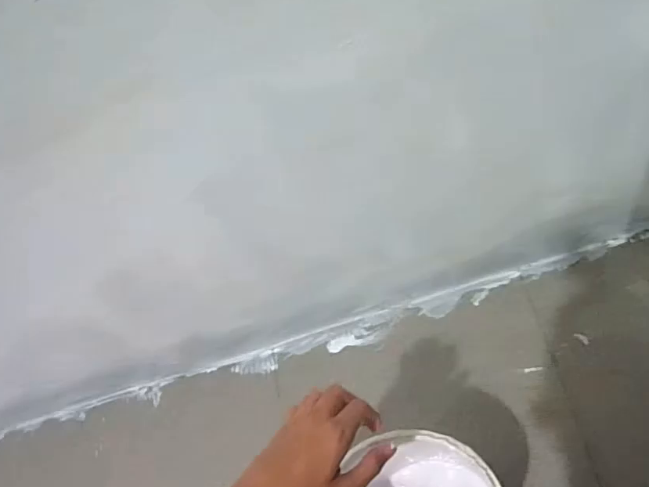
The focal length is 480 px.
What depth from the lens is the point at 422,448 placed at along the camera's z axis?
21.90 inches

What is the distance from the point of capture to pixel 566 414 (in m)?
0.545

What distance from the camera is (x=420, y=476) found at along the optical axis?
21.60 inches

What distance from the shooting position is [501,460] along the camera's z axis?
543 mm

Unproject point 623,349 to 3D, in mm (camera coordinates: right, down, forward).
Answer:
(406, 142, 559)

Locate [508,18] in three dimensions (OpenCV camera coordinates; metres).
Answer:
(0.172, -0.239, 0.435)

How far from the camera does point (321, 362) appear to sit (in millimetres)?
714

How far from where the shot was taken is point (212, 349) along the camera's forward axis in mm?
720

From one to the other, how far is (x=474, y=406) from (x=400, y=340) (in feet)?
0.484

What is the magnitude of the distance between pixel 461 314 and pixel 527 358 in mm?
117

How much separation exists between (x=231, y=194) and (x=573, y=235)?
0.485m

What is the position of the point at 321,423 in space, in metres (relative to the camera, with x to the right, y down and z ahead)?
(-0.006, 0.125, 0.326)

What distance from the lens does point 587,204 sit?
57.5cm

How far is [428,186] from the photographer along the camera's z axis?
0.533 m

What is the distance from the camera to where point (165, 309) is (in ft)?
2.112
